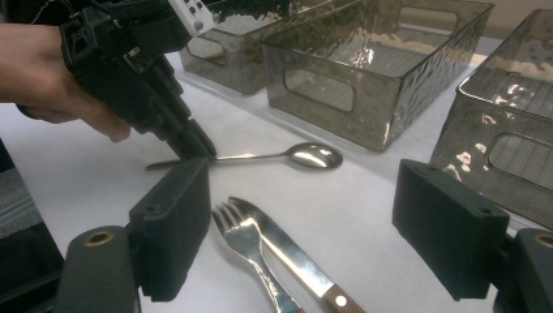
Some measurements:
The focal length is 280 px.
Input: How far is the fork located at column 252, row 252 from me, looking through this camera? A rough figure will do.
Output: Roughly 19 cm.
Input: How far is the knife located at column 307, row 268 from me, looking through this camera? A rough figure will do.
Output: Roughly 18 cm.
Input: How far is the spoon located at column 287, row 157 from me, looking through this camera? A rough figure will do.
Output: Roughly 27 cm.
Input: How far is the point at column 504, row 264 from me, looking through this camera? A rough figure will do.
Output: Roughly 7 cm.
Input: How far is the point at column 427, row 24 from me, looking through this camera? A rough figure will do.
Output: Roughly 42 cm.
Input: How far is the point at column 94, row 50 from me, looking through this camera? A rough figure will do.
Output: Roughly 17 cm.
